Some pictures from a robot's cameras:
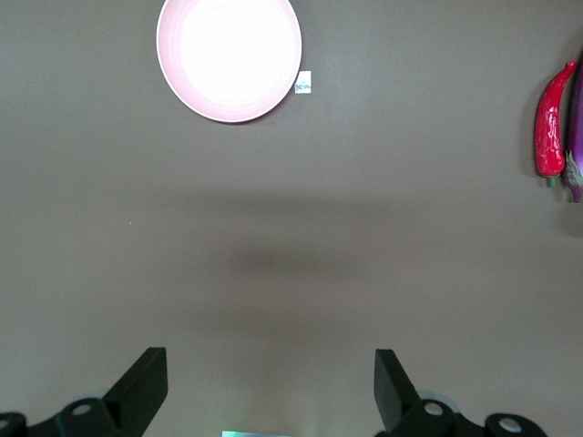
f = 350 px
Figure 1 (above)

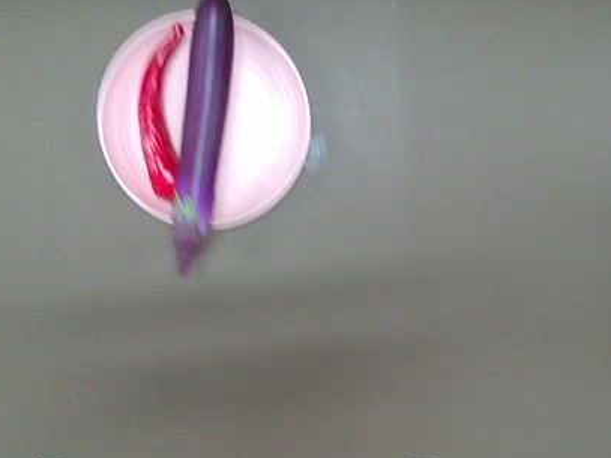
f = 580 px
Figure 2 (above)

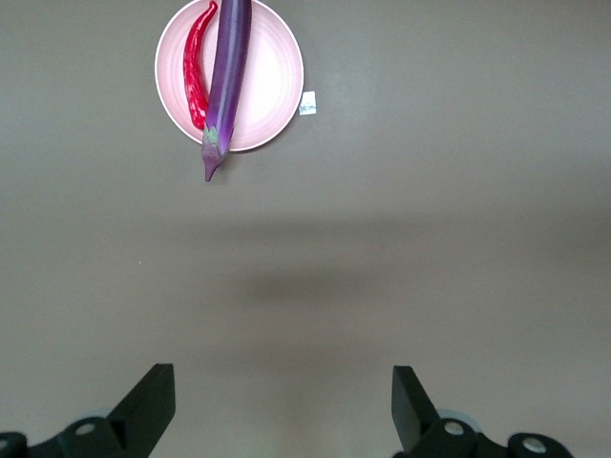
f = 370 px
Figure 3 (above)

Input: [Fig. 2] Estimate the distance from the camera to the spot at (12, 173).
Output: 55.5 cm
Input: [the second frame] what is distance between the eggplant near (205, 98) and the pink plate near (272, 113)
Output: 7.6 cm
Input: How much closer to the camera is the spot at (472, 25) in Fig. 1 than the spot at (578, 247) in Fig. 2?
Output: 12.0 cm
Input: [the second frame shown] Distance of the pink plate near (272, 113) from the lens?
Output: 56.6 cm
